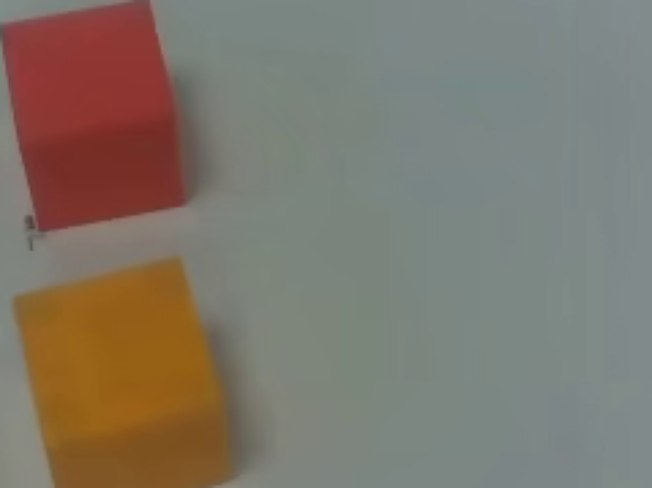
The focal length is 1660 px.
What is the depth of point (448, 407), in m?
0.414
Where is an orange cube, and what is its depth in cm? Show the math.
Pixel: (124, 380)
Opposite edges: (38, 410), (213, 367)
Apparent span = √((213 − 38)² + (410 − 367)²) = 180 px
True span ≈ 4.0 cm
Depth = focal length × true span ÷ apparent span = 1660 × 4.0 ÷ 180 = 36.9 cm
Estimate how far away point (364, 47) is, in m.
0.492
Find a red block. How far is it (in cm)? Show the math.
Pixel: (85, 74)
Opposite edges: (76, 13), (115, 216)
Apparent span = √((115 − 76)² + (216 − 13)²) = 207 px
True span ≈ 5.6 cm
Depth = focal length × true span ÷ apparent span = 1660 × 5.6 ÷ 207 = 44.9 cm
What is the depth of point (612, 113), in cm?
47.3
